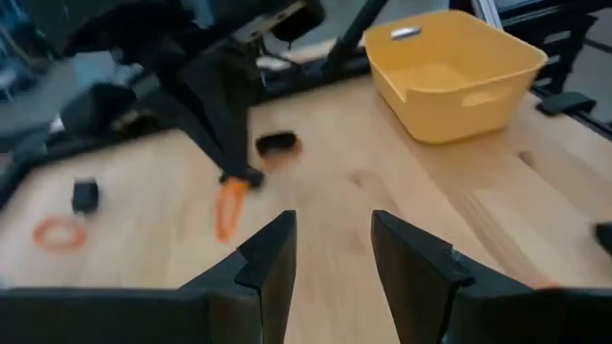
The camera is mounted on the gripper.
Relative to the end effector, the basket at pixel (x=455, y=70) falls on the right.
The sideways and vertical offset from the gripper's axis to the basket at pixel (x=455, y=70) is 20 cm to the right and 5 cm up.
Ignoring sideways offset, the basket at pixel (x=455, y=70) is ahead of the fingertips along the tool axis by 38 cm.
